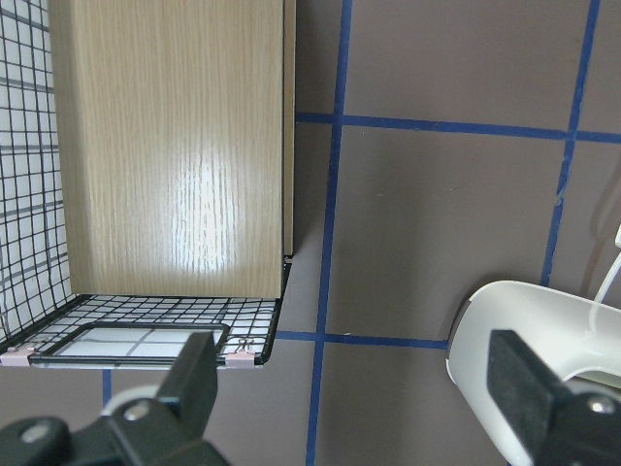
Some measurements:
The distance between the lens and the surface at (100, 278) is 38.1 cm.
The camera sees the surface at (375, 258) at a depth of 49.2 cm.
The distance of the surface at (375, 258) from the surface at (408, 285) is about 4.7 cm.
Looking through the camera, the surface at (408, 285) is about 49.8 cm away.
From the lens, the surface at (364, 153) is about 46.9 cm away.
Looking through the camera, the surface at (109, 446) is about 9.2 cm away.
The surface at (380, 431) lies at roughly 53.4 cm from the camera.
